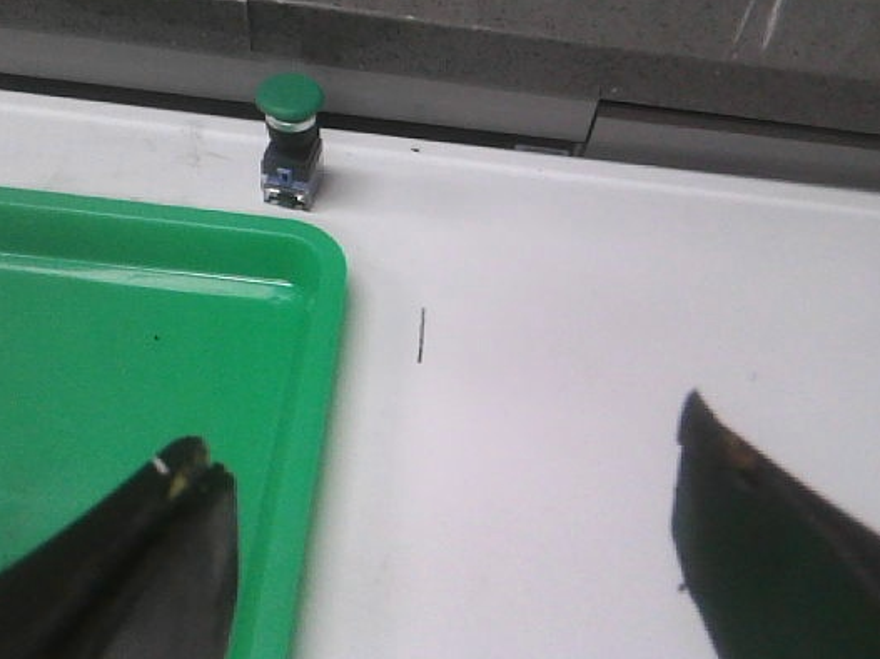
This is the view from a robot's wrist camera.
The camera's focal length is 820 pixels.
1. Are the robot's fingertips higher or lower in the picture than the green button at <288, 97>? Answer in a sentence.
The robot's fingertips are lower in the picture.
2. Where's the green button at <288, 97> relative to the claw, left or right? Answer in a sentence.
With respect to the fingers, the green button at <288, 97> is located on the left.
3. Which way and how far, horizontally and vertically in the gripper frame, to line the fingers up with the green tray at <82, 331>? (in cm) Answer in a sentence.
To line the gripper up with the green tray at <82, 331> in its own frame, it should move 18.8 centimeters left and 11.2 centimeters down.
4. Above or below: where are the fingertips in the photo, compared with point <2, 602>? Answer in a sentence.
The fingertips appear above point <2, 602> in the photo.
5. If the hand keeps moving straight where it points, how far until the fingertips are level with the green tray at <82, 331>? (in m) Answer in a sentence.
The fingertips would come level with the green tray at <82, 331> after a forward move of 0.293 meters.
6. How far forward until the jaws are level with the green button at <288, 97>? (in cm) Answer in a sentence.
For the fingertips to be even with the green button at <288, 97>, the arm must advance 37.2 centimeters.
